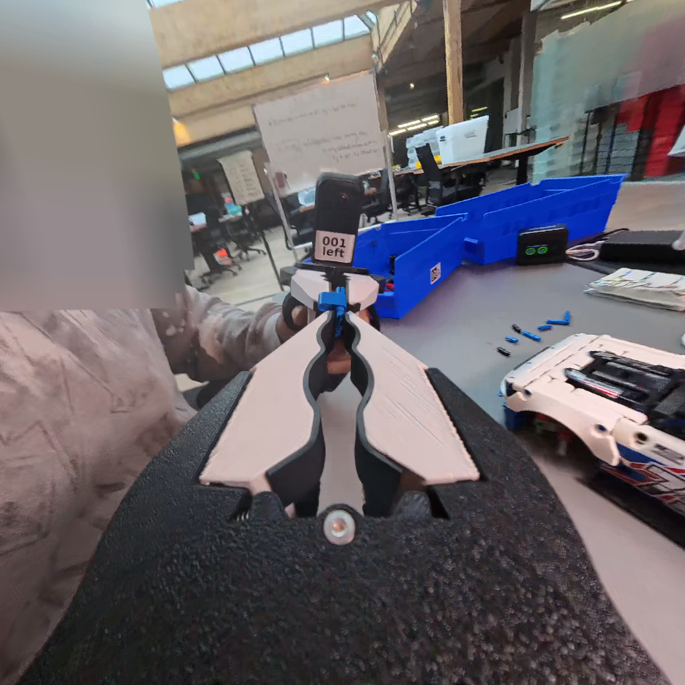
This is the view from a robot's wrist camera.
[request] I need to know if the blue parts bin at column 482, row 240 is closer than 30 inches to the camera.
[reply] yes
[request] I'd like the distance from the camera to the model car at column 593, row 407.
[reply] 7.6 inches
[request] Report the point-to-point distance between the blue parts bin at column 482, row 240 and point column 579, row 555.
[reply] 23.8 inches
